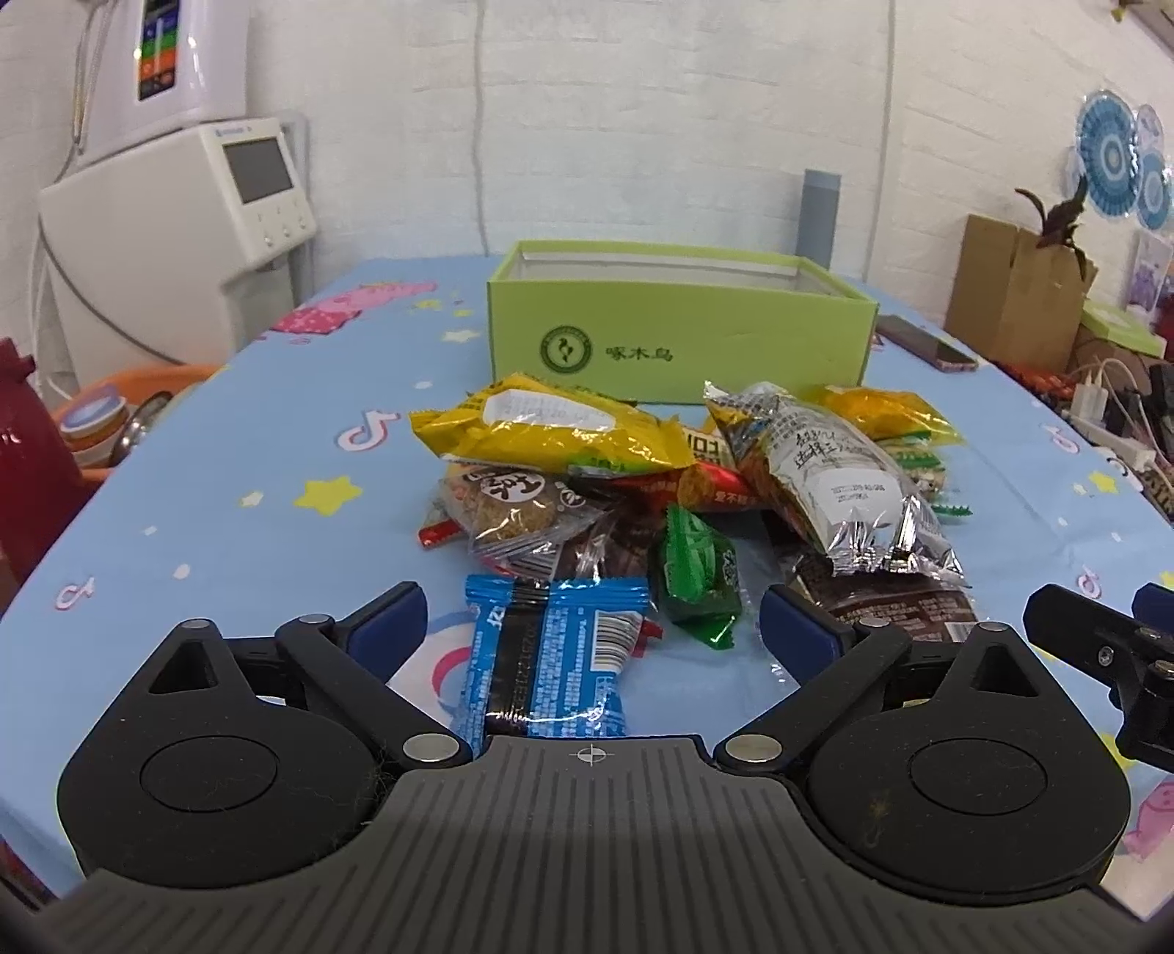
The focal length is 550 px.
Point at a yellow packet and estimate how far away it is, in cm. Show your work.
Location: (523, 422)
Edge pixels: (433, 410), (688, 443)
Size in pixels = √((688 − 433)² + (443 − 410)²) = 257 px
Real size ≈ 11.0 cm
Distance = focal length × real size / size in pixels = 550 × 11.0 / 257 = 23.5 cm
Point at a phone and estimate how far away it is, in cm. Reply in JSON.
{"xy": [902, 332], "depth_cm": 57.9}
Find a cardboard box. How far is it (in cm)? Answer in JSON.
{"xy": [621, 319], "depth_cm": 36.4}
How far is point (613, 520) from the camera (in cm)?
23.4
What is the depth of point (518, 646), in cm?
18.5
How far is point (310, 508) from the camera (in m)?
0.283
